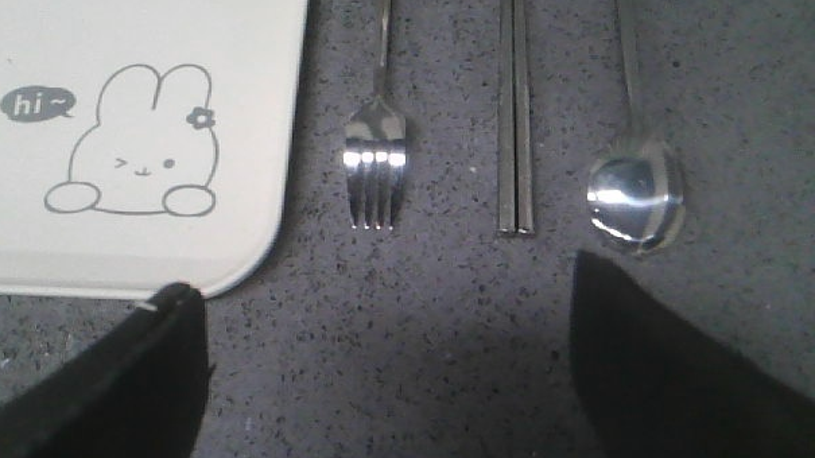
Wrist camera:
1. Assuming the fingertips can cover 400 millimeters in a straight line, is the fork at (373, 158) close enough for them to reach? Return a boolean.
True
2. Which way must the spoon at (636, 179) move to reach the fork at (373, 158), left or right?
Left.
